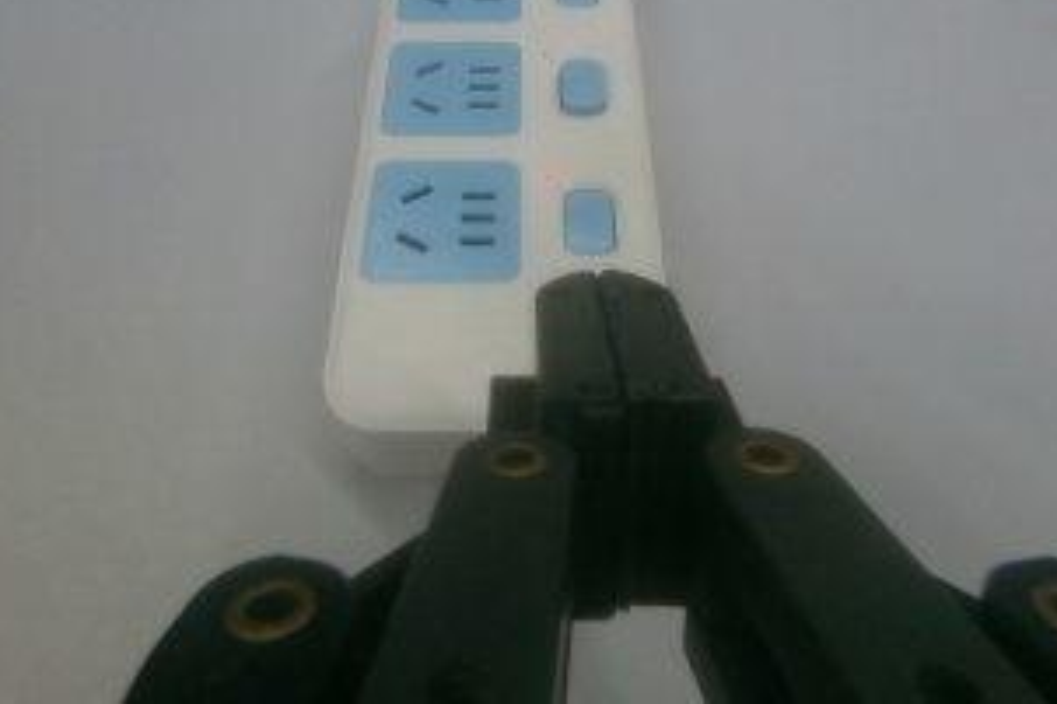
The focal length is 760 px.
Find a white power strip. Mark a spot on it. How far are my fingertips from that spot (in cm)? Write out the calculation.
Where the fingertips would meet: pixel (590, 342), depth ≈ 11.2 cm
White power strip: pixel (502, 187), depth ≈ 17.6 cm
Ahead = object depth - fingertip depth = 17.6 - 11.2 = 6.4 cm
Right of the fingertips ≈ -1.5 cm
Down from the fingertips ≈ -3.1 cm
Total distance = sqrt(ahead^2 + right^2 + down^2) = sqrt(6.4^2 + (-1.5)^2 + (-3.1)^2) = 7.3 cm
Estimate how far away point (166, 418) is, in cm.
17.4
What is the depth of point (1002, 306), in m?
0.195
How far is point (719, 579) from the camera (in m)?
0.071
